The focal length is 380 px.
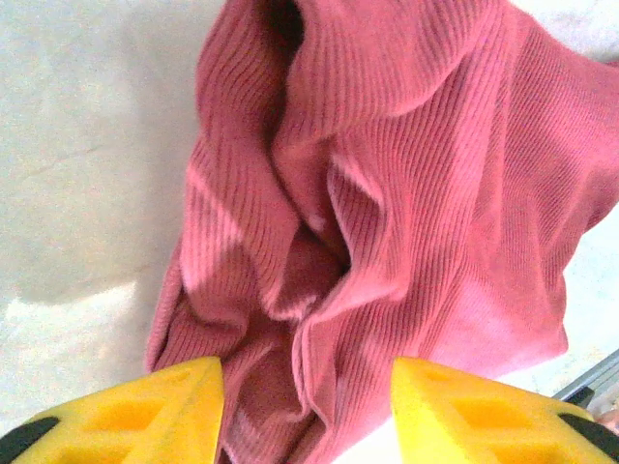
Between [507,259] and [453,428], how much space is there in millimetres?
116

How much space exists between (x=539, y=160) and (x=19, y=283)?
0.174 m

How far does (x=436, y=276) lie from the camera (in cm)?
11.8

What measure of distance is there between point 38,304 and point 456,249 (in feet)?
0.382

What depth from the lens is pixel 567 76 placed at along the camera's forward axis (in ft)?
0.429

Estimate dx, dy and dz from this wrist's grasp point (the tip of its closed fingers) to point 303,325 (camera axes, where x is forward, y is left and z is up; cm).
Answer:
(1.0, 0.1, 1.0)

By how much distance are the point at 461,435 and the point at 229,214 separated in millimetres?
61

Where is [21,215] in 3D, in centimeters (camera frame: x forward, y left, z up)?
(8.5, 6.4, 0.4)

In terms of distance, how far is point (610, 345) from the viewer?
0.459m

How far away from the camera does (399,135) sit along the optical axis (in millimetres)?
97

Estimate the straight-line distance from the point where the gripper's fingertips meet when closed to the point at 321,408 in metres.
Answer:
0.030

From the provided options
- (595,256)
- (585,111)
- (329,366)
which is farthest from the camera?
(595,256)

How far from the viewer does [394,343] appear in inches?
4.73

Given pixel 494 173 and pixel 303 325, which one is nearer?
pixel 303 325

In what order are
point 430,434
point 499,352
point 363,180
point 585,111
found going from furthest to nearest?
point 499,352, point 585,111, point 363,180, point 430,434

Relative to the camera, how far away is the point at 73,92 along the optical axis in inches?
3.19

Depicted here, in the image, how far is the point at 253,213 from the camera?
0.287 ft

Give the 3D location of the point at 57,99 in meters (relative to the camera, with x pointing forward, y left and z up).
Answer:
(0.080, 0.052, 0.029)

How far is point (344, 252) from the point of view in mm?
107

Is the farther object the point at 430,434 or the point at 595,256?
the point at 595,256

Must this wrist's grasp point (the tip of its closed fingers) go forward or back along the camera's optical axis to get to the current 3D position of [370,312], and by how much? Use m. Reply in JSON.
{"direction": "forward", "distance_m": 0.025}

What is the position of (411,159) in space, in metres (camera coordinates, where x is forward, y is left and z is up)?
(0.101, -0.029, 0.020)

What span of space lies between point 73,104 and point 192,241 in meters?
0.039

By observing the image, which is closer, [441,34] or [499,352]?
[441,34]

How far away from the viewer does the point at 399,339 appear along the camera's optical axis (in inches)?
4.72

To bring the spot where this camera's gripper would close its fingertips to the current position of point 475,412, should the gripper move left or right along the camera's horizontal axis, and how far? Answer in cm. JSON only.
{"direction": "right", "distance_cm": 3.2}
